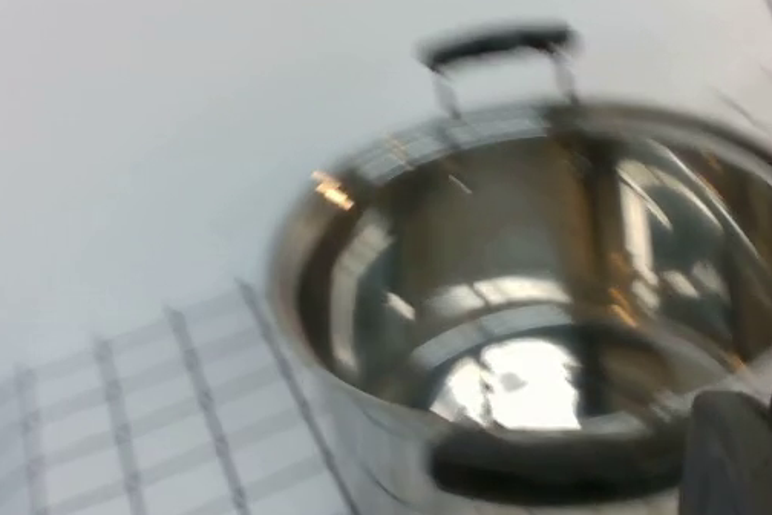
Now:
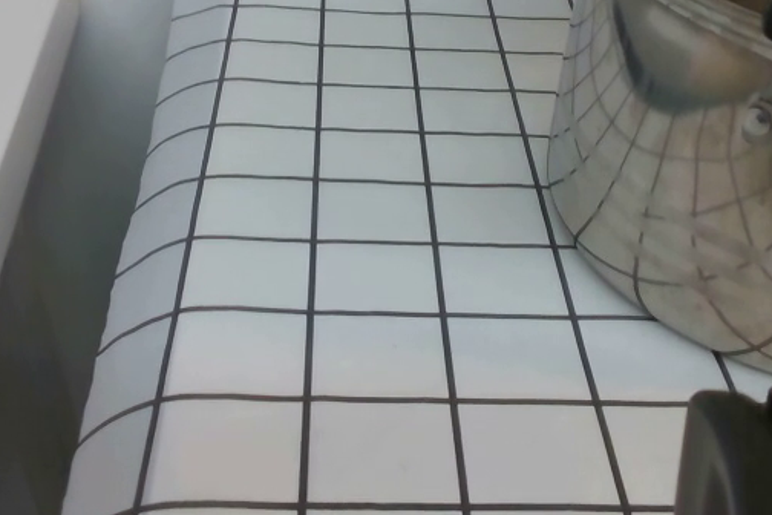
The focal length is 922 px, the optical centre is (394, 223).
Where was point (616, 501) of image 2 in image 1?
out of view
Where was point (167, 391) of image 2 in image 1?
out of view
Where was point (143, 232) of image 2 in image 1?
out of view
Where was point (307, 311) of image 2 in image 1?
out of view
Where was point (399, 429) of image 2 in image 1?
out of view
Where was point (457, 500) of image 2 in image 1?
out of view
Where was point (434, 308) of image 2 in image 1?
out of view
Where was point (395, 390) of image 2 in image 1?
out of view
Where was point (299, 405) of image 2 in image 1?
out of view
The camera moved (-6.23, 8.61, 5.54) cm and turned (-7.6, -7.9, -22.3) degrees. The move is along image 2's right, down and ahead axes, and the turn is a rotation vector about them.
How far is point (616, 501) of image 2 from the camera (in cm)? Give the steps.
Same point in image 1: out of view, so can't triangulate
Depth by eye ~ 28.8 cm
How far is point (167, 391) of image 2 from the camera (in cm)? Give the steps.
Same point in image 1: out of view, so can't triangulate
Depth by eye ~ 31.2 cm
